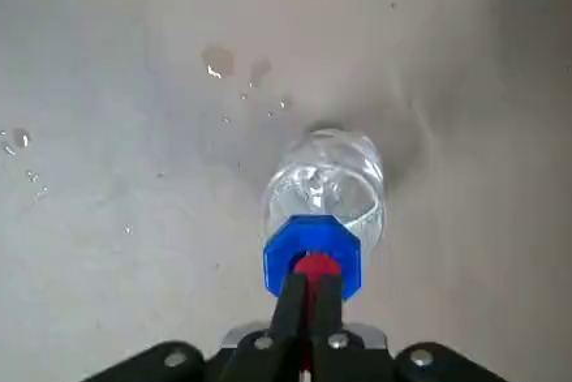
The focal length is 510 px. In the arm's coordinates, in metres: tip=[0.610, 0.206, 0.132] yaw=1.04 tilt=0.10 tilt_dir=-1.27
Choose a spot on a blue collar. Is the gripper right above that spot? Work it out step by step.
Blue collar: pixel (309, 247)
Going straight down, the gripper lands at: (343, 178)
Gap right in the picture ≈ -0.004 m
Gap up in the picture ≈ 0.008 m, ignoring height (the point only appears below the landing spot because of the viewpoint)
Picture right, in the arm's axes = (cos(yaw), sin(yaw)) = (cos(1.04), sin(1.04)) = (0.506, 0.862)
Picture up, in the arm's axes = (-sin(yaw), cos(yaw)) = (-0.862, 0.506)
Move = gap right × picture right + gap up × picture up = -0.004 × (0.506, 0.862) + 0.008 × (-0.862, 0.506) = (-0.009, 0.001) m
Goal = tip + move = (0.610, 0.206) + (-0.009, 0.001) = (0.601, 0.207) m
Distance to move = √((-0.009)² + 0.001²) = 0.009 m
Lined up (within 0.02 m)? 0.009 < 0.02, so yes
